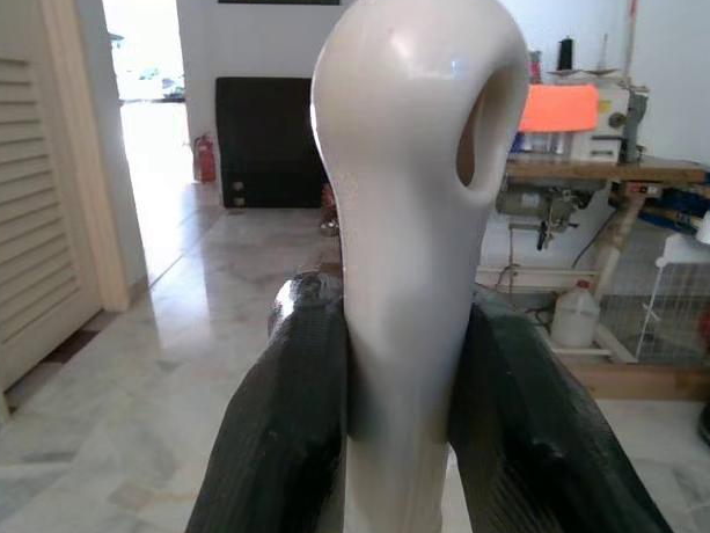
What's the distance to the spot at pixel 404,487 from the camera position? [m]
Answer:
approx. 0.089 m
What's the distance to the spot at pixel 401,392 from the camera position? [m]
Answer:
approx. 0.076 m
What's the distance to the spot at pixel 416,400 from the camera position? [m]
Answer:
approx. 0.077 m
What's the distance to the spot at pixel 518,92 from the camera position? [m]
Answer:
approx. 0.066 m
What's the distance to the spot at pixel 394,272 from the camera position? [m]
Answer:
approx. 0.067 m
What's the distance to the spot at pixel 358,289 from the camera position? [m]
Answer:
approx. 0.071 m
